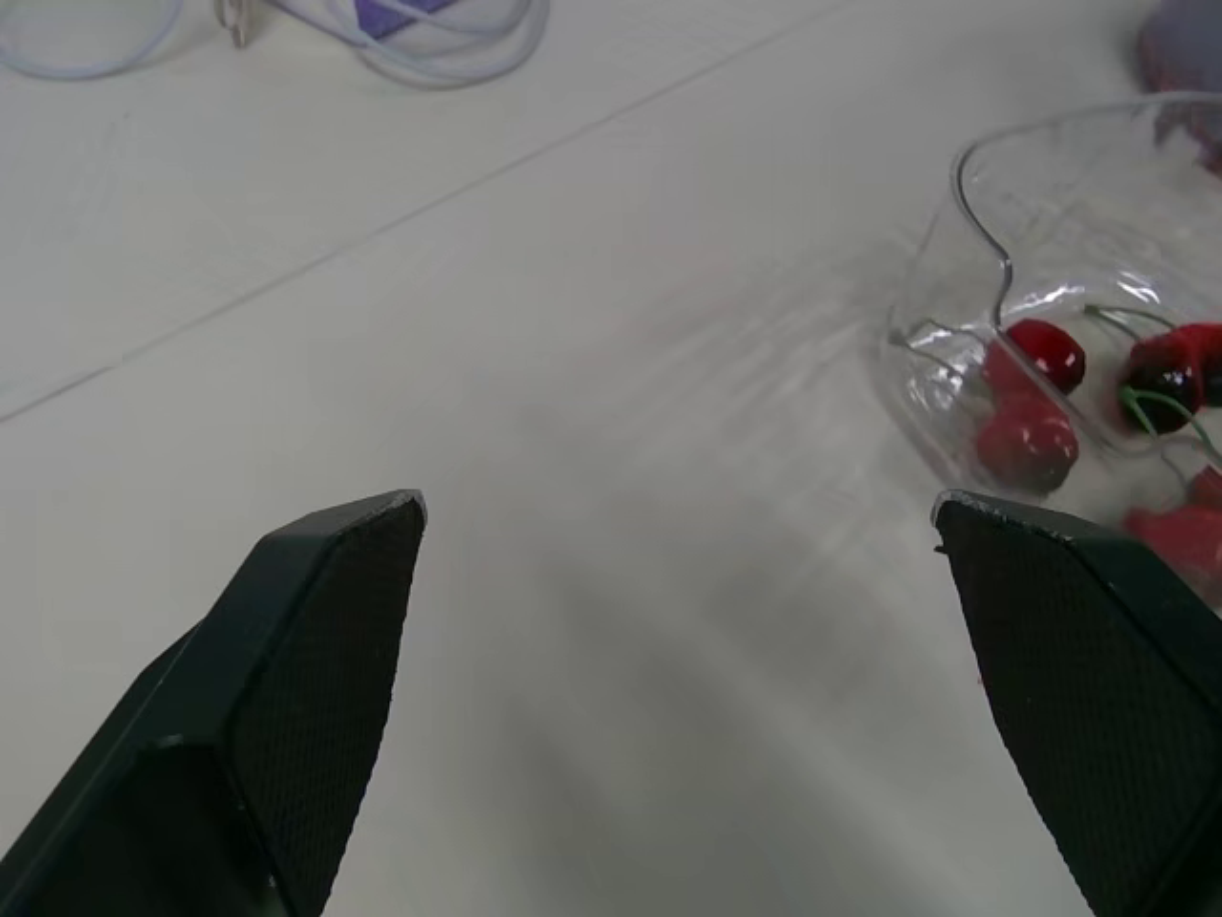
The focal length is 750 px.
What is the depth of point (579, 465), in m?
0.23
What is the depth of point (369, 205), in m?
0.29
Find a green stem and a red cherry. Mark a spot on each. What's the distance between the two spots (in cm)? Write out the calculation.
Green stem: at (1131, 396), depth ≈ 25.2 cm
Red cherry: at (1028, 444), depth ≈ 23.0 cm
Offset across the image ≈ 5.1 cm
Depth offset = 25.2 − 23.0 = 2.2 cm
Distance = √(offset across the image² + depth offset²) = √(5.1² + 2.2²) = 5.6 cm
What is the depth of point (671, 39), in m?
0.38
